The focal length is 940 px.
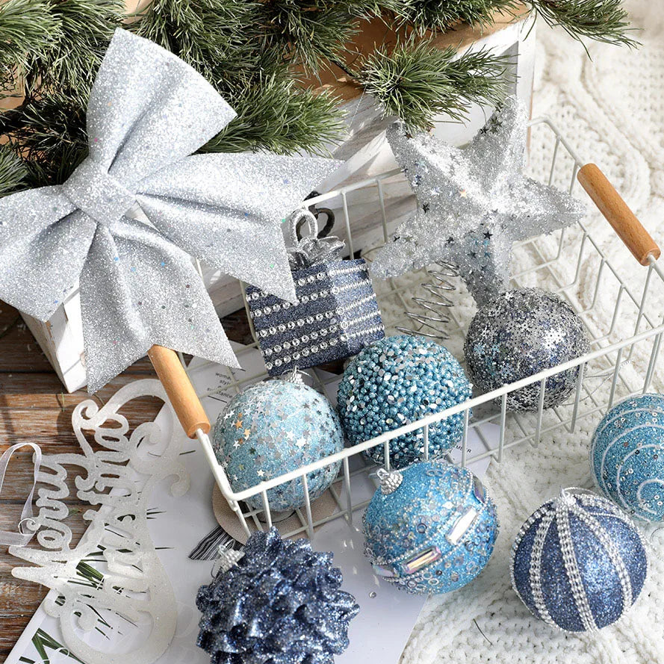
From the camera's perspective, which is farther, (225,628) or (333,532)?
(333,532)

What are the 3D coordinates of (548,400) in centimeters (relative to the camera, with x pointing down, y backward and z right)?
(6, -82, 19)

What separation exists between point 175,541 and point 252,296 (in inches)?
8.8

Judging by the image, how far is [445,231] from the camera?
0.82 meters

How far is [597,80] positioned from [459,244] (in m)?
0.41

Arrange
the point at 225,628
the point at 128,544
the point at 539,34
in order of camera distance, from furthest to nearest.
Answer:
the point at 539,34 → the point at 128,544 → the point at 225,628

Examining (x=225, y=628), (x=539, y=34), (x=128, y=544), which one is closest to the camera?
(x=225, y=628)

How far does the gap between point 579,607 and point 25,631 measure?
1.46ft

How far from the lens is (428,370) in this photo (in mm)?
765

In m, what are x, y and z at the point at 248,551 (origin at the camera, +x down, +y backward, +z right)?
(0.16, -0.71, -0.06)

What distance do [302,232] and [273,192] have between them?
0.56 feet

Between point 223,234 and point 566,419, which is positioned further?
point 566,419

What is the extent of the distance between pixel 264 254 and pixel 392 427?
0.57 feet

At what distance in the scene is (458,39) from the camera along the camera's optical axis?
2.85 ft

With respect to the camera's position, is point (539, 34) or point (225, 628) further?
point (539, 34)

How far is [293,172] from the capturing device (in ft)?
2.42

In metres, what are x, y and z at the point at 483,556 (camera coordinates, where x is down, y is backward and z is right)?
(0.17, -0.73, 0.12)

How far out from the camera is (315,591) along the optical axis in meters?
0.69

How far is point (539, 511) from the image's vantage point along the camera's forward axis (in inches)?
28.4

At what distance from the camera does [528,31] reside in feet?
2.92

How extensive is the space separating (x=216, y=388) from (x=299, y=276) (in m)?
0.16

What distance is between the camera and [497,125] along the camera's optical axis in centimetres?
81

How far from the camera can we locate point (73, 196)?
2.20ft
